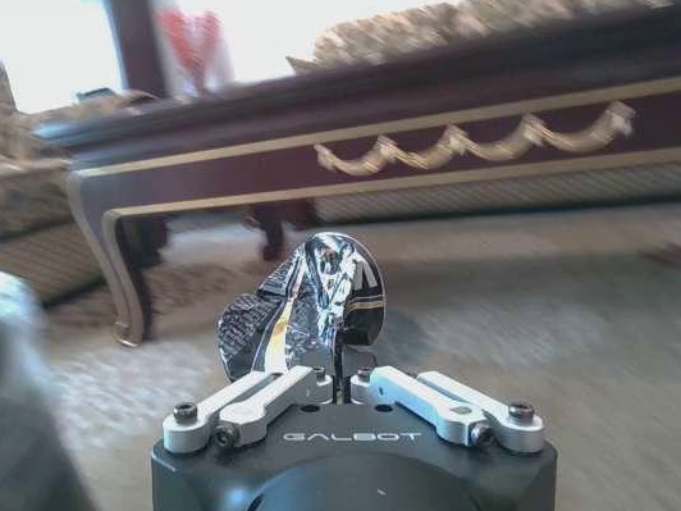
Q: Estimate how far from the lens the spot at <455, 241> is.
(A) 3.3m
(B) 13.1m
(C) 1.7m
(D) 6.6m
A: C
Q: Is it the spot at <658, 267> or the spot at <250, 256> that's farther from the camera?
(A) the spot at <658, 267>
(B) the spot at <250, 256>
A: B
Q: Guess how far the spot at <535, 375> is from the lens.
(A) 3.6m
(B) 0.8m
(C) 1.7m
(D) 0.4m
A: B
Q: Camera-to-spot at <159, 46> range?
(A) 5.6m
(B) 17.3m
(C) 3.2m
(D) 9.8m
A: C
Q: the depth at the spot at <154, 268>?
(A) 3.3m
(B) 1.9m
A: B
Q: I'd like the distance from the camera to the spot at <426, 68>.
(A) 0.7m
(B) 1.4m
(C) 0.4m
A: A
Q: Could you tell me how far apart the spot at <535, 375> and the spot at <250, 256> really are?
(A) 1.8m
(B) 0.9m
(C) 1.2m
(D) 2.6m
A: C
